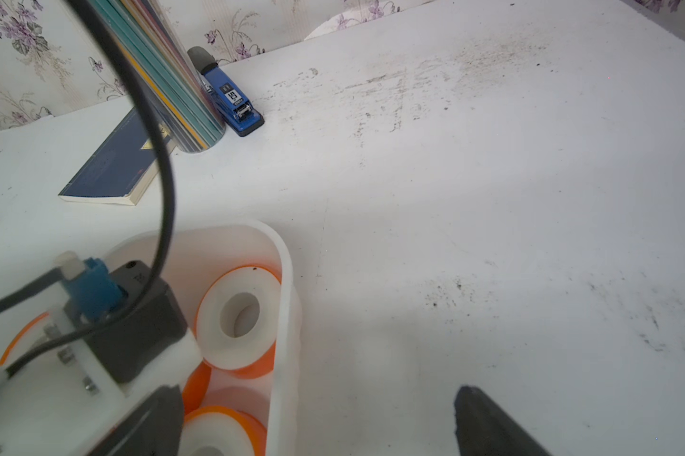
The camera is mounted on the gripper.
From the wrist cam's point of view, where is the white sticker at pixel (x=233, y=97) relative to the gripper's aim, horizontally and vertically?
9.5 cm left / 4.1 cm up.
gripper pushed 60 cm where it points... still short of the white sticker at pixel (x=233, y=97)? Answer yes or no.
No.
